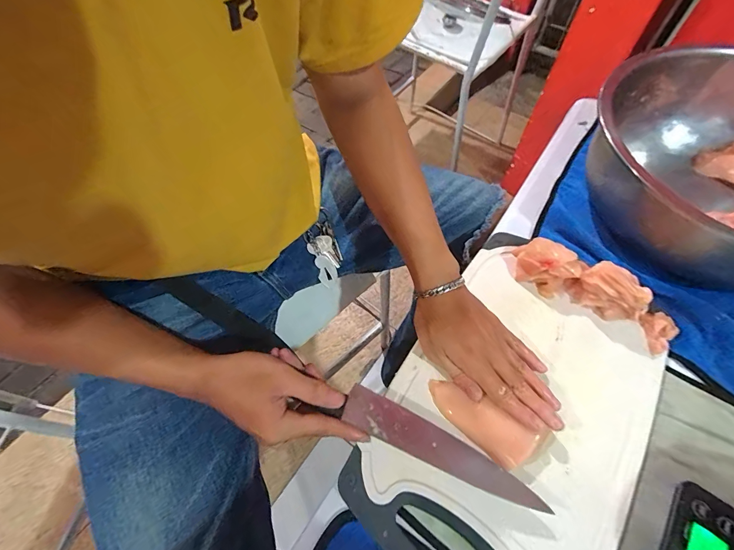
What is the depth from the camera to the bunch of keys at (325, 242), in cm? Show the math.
Opposite edges: (322, 207), (329, 286)
Real span parallel to the image plane ~ 10.6 cm
Apparent span = sqrt((329 - 322)**2 + (286 - 207)**2) = 79 px
Focal length ~ 340 px
Depth = focal length * real span / apparent span = 340 * 10.6 / 79 = 45.6 cm
